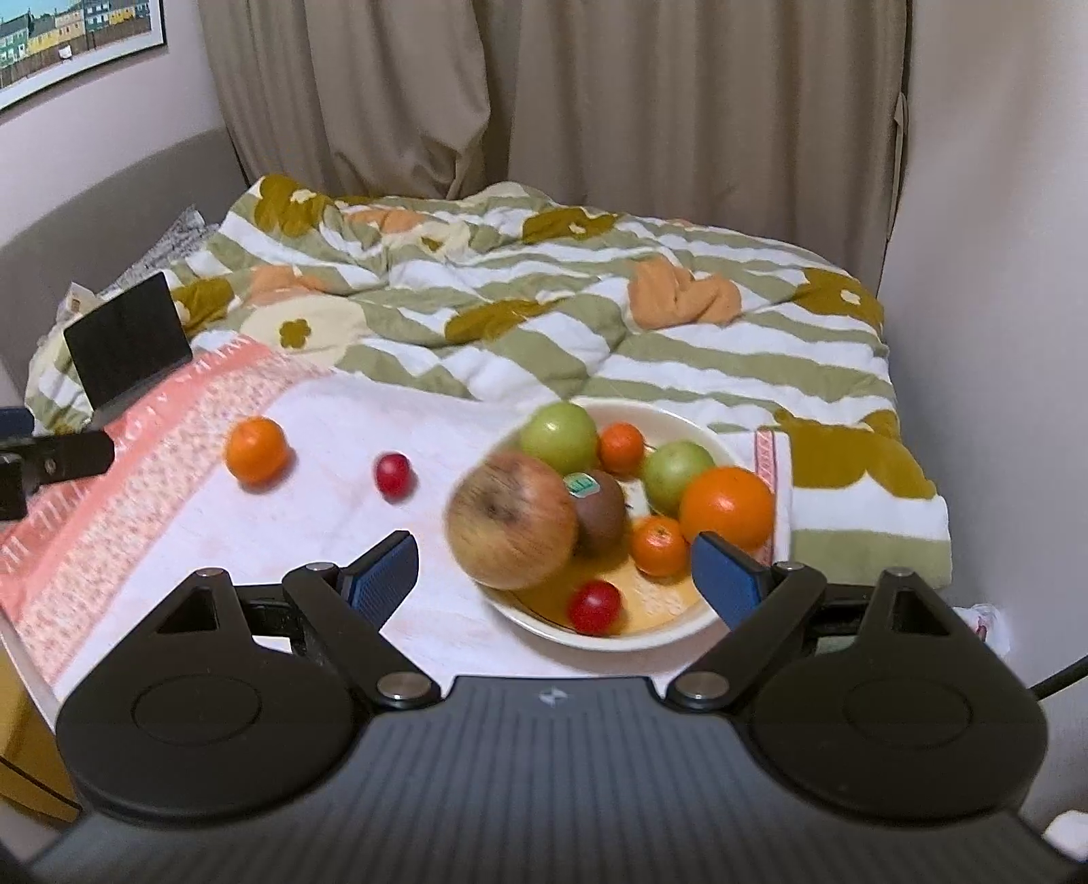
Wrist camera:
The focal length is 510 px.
Size comparison in the real world: which is bigger, the big apple seen at (511,521) or the small red fruit seen at (596,606)?
Answer:
the big apple
To get the small red fruit seen at (596,606) to the cream plate seen at (708,436), which way does it have to go in the frame: down or up?
Answer:
up
Would you say the big apple seen at (511,521) is farther from the viewer than the cream plate seen at (708,436), or closer to the viewer?
Answer:
closer
Taking the cream plate seen at (708,436) as the reference point, is the big apple seen at (511,521) to the right or to the left in the picture?
Answer:
left
